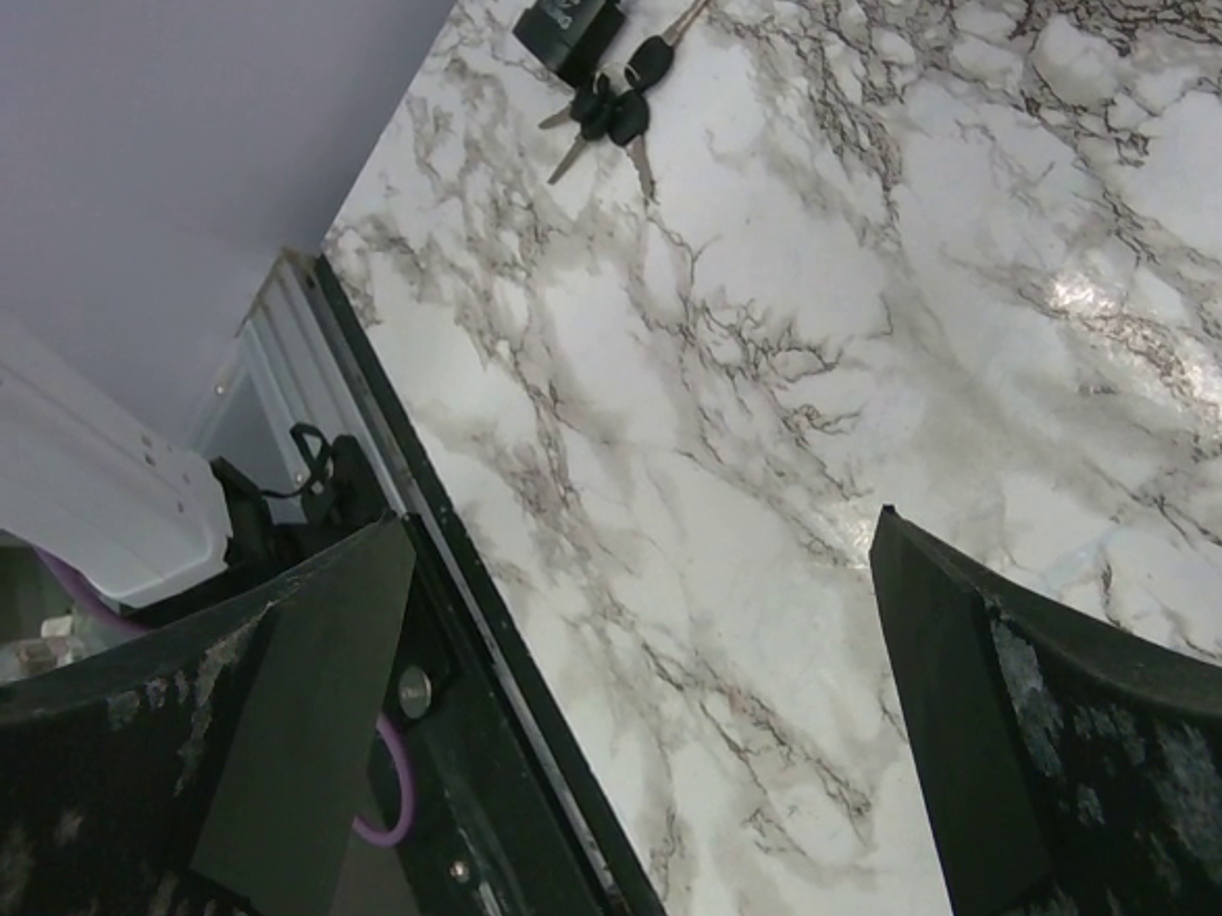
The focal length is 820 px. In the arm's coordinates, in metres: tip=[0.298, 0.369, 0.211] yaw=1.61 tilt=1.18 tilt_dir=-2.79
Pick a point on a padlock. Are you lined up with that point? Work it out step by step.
Padlock: pixel (571, 23)
Where the gripper would land, going straight down: (972, 569)
Offset right in the picture: about -0.175 m
Offset up in the picture: about 0.293 m
Picture right, in the arm's axes = (cos(yaw), sin(yaw)) = (cos(1.61), sin(1.61)) = (-0.039, 0.999)
Picture up, in the arm's axes = (-sin(yaw), cos(yaw)) = (-0.999, -0.039)
Move = offset right * picture right + offset up * picture up = -0.175 * (-0.039, 0.999) + 0.293 * (-0.999, -0.039) = (-0.286, -0.186) m
Goal = tip + move = (0.298, 0.369) + (-0.286, -0.186) = (0.012, 0.183) m
Distance to move = sqrt((-0.286)^2 + (-0.186)^2) = 0.341 m
Lined up (within 0.02 m)? 0.341 >= 0.02, so no
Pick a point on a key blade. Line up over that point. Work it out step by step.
Key blade: pixel (692, 13)
Where the gripper would land, going straight down: (972, 569)
Offset right in the picture: about -0.113 m
Offset up in the picture: about 0.285 m
Picture right, in the arm's axes = (cos(yaw), sin(yaw)) = (cos(1.61), sin(1.61)) = (-0.039, 0.999)
Picture up, in the arm's axes = (-sin(yaw), cos(yaw)) = (-0.999, -0.039)
Move = offset right * picture right + offset up * picture up = -0.113 * (-0.039, 0.999) + 0.285 * (-0.999, -0.039) = (-0.280, -0.124) m
Goal = tip + move = (0.298, 0.369) + (-0.280, -0.124) = (0.018, 0.245) m
Distance to move = sqrt((-0.280)^2 + (-0.124)^2) = 0.306 m
Lined up already (within 0.02 m)? 0.306 >= 0.02, so no
